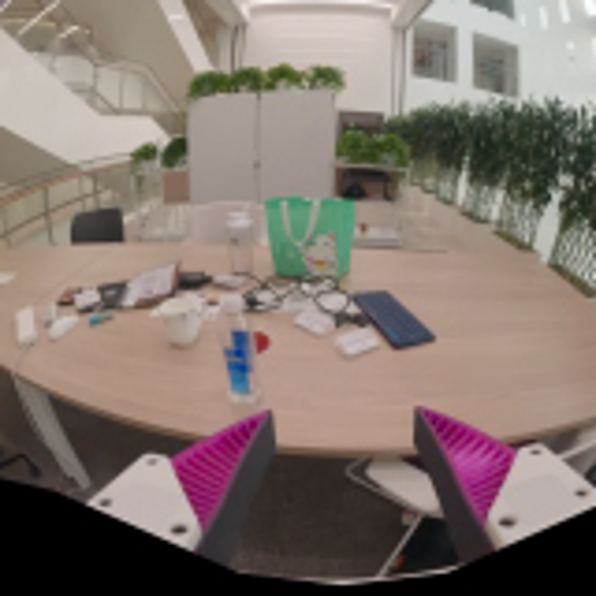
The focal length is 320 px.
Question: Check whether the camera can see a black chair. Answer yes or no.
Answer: Yes

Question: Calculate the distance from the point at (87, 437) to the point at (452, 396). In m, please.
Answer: Around 2.13 m

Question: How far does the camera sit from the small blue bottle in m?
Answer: Around 0.55 m

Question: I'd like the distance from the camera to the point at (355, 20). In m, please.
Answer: Around 5.28 m

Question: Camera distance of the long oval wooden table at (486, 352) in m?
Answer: Around 0.70 m

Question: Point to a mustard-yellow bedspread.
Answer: This photo doesn't show any mustard-yellow bedspread.

